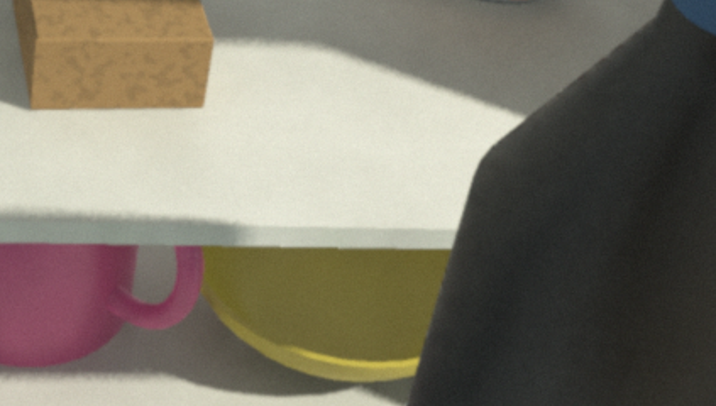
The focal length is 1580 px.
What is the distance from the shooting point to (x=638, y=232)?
34.2 cm

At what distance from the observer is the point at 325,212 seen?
1.573 feet

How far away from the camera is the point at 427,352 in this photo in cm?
40.4

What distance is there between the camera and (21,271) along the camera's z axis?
57.9 cm

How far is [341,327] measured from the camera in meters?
0.656

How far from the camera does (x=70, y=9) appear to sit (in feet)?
1.605

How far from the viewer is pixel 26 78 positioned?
1.640 feet
